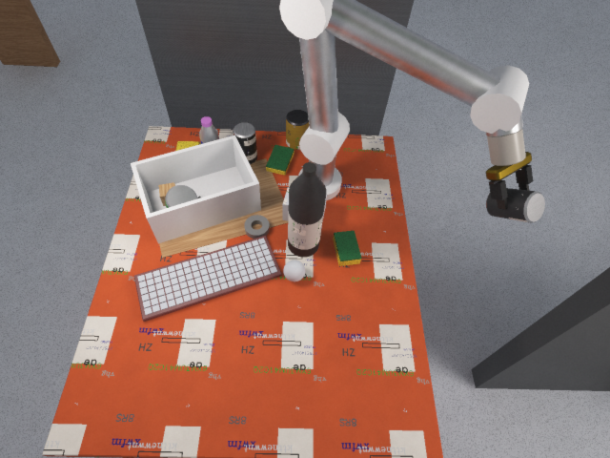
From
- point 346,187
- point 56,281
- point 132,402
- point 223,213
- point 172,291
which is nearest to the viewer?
point 132,402

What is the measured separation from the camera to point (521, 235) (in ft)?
7.310

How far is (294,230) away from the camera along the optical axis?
1035 millimetres

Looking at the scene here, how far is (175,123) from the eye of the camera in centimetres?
166.3

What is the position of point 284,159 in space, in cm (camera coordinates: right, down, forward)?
(-6.4, -21.7, 129.2)

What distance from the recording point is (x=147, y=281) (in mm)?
1048

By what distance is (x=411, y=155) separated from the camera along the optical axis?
2531 millimetres

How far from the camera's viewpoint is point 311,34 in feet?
2.743

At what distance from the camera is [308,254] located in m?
1.118

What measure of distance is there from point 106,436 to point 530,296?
1.918m

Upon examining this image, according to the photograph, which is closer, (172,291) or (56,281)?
(172,291)

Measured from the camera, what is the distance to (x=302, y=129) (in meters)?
1.283

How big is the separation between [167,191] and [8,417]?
48.43 inches

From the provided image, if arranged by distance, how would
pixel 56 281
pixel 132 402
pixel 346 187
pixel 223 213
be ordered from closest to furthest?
pixel 132 402, pixel 223 213, pixel 346 187, pixel 56 281

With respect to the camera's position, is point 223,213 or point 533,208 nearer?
point 533,208

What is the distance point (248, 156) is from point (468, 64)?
2.199 ft

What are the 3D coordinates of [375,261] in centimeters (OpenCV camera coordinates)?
(19.2, 9.0, 113.0)

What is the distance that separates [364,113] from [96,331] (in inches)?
46.74

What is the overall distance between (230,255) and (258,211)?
0.568 ft

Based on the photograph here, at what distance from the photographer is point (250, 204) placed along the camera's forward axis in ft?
3.823

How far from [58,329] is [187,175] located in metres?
1.119

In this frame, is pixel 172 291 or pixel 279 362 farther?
pixel 172 291

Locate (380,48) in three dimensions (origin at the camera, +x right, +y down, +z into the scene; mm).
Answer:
(155, -369, 841)
